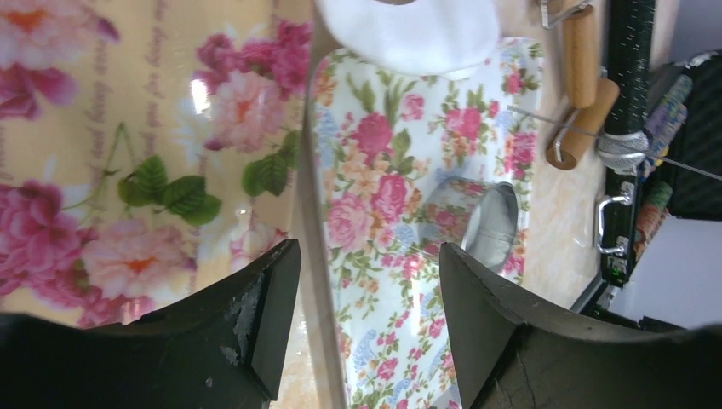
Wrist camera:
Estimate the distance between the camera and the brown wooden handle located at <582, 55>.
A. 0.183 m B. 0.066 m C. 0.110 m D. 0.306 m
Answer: D. 0.306 m
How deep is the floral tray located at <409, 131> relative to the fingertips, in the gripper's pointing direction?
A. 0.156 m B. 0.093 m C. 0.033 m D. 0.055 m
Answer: B. 0.093 m
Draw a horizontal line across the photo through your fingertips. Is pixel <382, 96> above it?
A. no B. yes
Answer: B. yes
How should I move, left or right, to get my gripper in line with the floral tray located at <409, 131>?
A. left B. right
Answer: B. right
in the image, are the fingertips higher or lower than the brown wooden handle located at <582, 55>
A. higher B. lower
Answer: B. lower
